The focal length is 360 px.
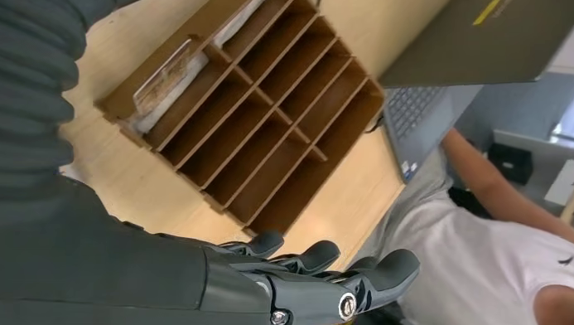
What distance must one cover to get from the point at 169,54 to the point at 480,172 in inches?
36.37

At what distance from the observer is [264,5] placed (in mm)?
361

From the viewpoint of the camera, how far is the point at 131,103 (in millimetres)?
306

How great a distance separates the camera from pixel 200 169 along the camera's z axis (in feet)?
1.09

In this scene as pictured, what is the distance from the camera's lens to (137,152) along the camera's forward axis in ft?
1.18

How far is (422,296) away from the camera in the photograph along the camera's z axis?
2.720 feet

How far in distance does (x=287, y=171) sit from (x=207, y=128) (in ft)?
0.27

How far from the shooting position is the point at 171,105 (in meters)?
0.34

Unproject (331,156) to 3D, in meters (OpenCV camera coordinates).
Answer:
(0.046, -0.006, 0.362)

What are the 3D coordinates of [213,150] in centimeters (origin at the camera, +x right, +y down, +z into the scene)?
(-6.8, -1.1, 34.0)

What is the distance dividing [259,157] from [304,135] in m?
0.05

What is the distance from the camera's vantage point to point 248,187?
0.35 m

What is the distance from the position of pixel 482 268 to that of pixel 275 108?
706 millimetres

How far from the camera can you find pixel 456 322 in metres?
0.76

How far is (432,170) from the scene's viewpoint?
1.09 metres

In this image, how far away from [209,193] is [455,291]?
0.69 meters

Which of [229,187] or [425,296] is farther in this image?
[425,296]

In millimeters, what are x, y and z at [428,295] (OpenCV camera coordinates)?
(340, 319, 821)

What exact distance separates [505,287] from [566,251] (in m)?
0.16

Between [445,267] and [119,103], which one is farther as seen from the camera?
[445,267]
